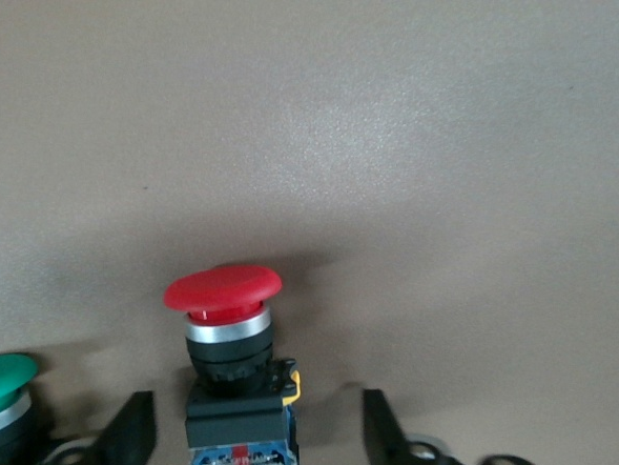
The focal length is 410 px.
Tell me the gap between the fingertips and the red button @ (226, 358). (in cm) 4.3 centimetres
